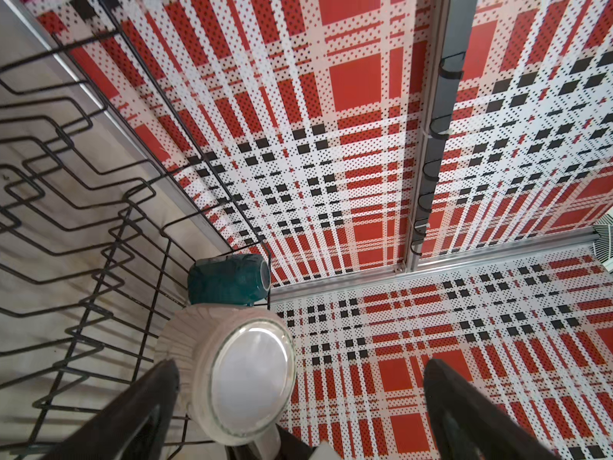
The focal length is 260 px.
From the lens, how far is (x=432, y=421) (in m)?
0.09

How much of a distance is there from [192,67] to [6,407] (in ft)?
1.25

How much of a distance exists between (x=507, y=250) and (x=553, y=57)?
0.54 meters

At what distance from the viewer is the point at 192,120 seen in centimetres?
41.4

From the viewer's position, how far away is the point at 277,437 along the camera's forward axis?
0.744ft

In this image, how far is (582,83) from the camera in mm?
392

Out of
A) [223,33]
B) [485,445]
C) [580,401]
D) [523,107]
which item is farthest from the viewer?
[580,401]

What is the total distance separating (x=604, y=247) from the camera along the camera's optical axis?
0.71m

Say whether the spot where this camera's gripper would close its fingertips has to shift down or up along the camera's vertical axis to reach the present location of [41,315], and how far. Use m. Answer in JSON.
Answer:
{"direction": "down", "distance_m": 0.021}

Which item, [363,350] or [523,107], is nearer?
[523,107]

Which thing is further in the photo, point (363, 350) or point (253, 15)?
point (363, 350)

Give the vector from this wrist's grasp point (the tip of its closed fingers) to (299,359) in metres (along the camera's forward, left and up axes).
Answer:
(0.658, 0.018, -0.302)

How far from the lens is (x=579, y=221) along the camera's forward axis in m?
0.70

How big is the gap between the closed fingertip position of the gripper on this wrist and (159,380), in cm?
4.6

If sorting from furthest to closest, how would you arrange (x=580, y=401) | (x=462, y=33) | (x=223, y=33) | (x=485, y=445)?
(x=580, y=401) > (x=223, y=33) > (x=462, y=33) > (x=485, y=445)

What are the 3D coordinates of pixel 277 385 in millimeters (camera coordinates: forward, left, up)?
(202, 23, -113)

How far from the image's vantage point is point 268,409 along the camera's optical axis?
19.5 centimetres

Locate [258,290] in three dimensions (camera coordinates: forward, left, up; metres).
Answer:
(0.391, 0.073, -0.086)

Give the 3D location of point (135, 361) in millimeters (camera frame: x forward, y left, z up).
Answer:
(307, 207, -148)

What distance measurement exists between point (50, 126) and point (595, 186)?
0.97 meters

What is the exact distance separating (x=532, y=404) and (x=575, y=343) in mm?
182

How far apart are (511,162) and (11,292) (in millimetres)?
726

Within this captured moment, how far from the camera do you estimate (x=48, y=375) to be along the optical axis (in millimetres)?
222

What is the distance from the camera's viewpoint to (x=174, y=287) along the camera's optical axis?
398 millimetres

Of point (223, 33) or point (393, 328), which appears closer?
point (223, 33)

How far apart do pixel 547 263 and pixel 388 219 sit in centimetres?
50.0

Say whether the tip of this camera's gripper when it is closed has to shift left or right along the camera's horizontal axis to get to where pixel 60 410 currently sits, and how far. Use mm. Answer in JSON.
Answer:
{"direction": "left", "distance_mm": 215}
